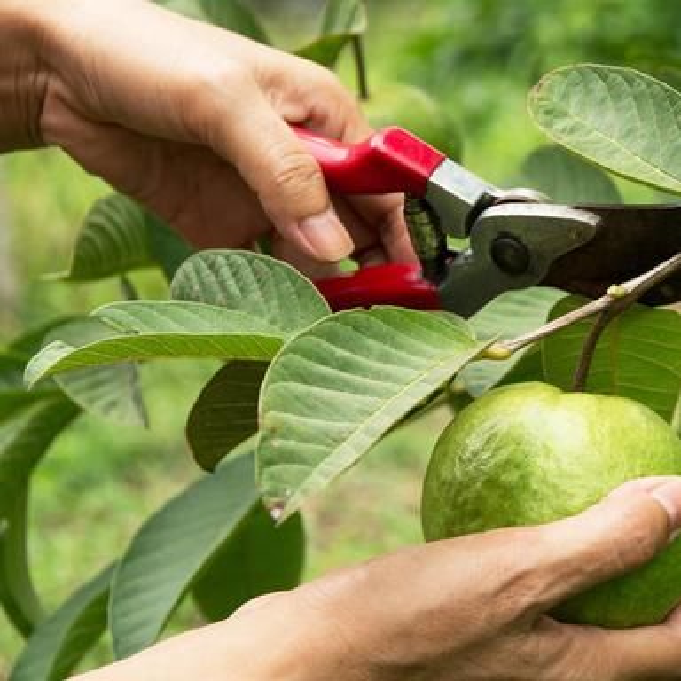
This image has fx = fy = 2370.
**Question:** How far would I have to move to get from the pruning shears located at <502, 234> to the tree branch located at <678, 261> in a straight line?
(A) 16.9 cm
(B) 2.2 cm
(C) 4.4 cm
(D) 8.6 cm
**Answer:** D

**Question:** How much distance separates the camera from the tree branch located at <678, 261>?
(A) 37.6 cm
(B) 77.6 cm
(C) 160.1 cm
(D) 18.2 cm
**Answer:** B

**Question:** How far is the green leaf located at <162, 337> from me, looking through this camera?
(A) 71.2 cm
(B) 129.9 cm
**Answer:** A

